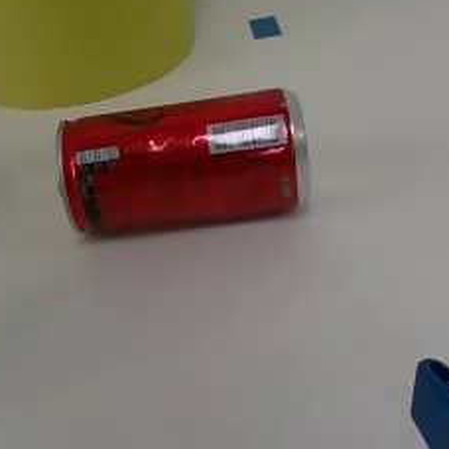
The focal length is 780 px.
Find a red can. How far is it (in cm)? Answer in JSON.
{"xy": [255, 154], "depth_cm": 32.0}
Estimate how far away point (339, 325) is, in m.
0.282
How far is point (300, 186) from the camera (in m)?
0.325
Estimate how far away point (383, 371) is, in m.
0.260
